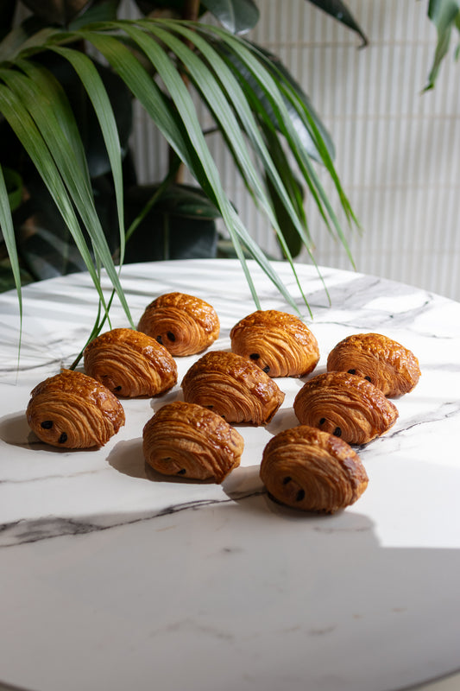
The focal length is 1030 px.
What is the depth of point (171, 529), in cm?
92.2
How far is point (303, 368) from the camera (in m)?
1.19
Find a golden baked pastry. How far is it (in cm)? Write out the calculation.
Position in the image: (312, 470)
Endpoints: (262, 456), (366, 486)
Size in the image = sqrt((366 - 262)^2 + (486 - 456)^2) = 108 px
Physical size: about 9.9 cm
Depth = focal length * physical size / size in the image = 1030 * 9.9 / 108 = 94.4 cm
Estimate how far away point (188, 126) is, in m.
1.06
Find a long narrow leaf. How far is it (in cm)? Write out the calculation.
Position in the image: (178, 134)
Endpoints: (116, 25), (294, 307)
Size in the image = sqrt((294 - 116)^2 + (307 - 25)^2) = 333 px
Physical size: about 34.8 cm
Depth = focal length * physical size / size in the image = 1030 * 34.8 / 333 = 107.6 cm
